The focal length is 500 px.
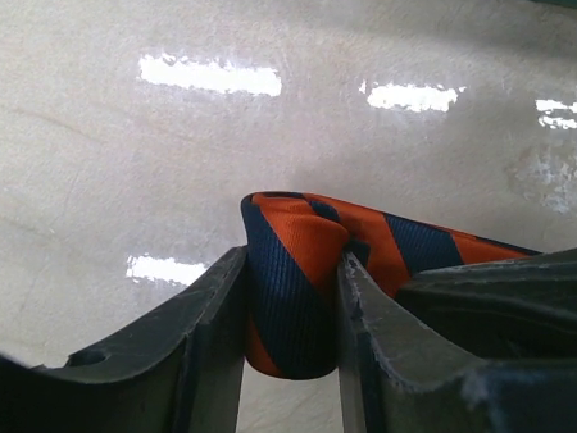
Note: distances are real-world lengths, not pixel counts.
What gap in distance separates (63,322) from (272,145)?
0.11 meters

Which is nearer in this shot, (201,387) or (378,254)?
(201,387)

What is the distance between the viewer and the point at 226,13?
0.19 metres

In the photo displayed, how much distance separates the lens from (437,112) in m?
0.18

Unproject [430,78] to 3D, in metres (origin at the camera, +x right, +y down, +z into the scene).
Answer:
(0.052, -0.051, 0.179)

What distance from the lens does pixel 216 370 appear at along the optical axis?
0.312 ft

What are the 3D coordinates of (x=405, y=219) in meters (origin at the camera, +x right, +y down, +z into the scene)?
(0.042, 0.001, 0.175)

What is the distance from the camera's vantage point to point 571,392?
33mm

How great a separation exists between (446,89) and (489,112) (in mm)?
18

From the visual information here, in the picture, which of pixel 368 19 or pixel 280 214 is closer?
pixel 280 214

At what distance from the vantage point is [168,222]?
0.647 ft

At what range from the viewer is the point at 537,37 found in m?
0.17

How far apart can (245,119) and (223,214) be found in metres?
0.04

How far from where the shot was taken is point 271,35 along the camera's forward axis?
18.5 cm

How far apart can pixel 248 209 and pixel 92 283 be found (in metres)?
0.10

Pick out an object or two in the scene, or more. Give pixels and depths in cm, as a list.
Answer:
- small roll (299, 258): 12.6 cm

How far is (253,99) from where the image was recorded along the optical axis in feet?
0.62

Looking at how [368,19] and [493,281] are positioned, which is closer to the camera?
[493,281]
